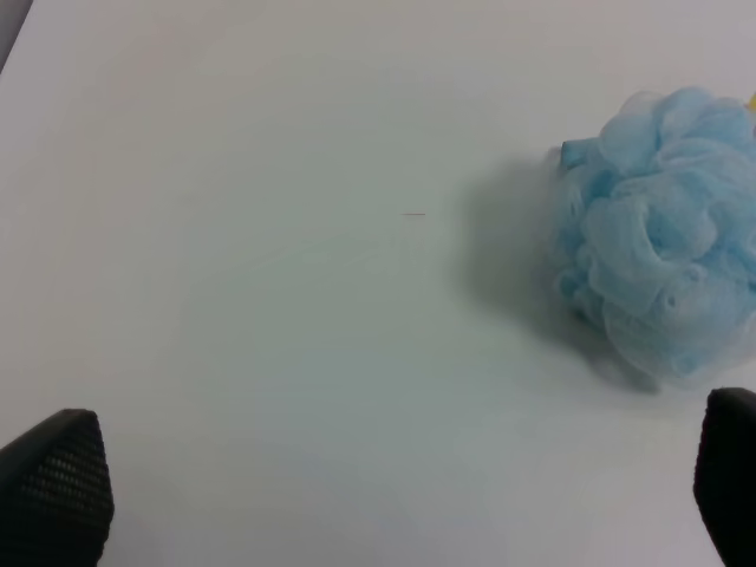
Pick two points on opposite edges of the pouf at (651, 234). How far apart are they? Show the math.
Physical size ≈ 15.7 cm
Endpoints: (651, 93), (651, 388)
Apparent size = 388 - 93 = 295 px
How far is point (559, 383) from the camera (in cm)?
39.4
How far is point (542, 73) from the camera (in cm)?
53.1
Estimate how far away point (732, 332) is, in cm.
34.8
